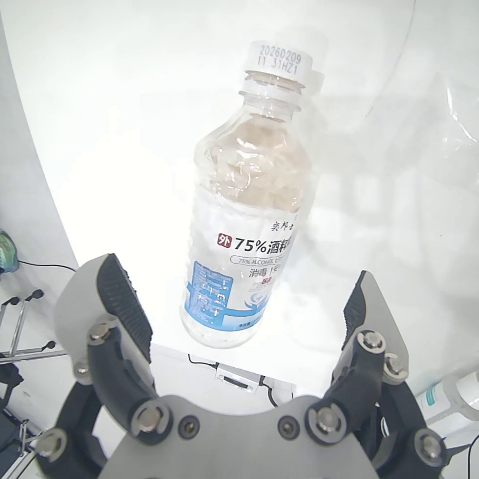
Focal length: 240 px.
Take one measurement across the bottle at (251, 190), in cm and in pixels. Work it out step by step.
Actual size ≈ 17.6 cm
Edge pixels: (237, 346), (266, 41)
Size in the image = √((266 − 237)² + (346 − 41)²) = 306 px
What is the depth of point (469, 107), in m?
0.11
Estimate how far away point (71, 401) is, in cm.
7.7
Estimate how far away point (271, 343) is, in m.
0.25
